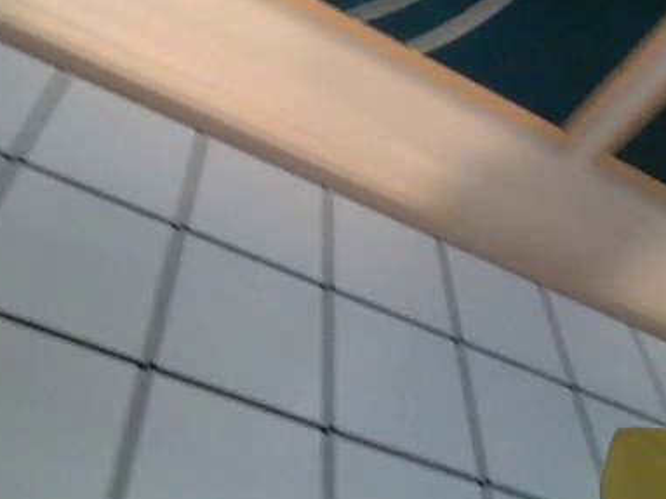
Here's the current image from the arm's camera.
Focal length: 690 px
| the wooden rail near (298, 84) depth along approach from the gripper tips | 40 cm. |
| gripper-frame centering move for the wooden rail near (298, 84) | Right by 1 cm and down by 6 cm. |
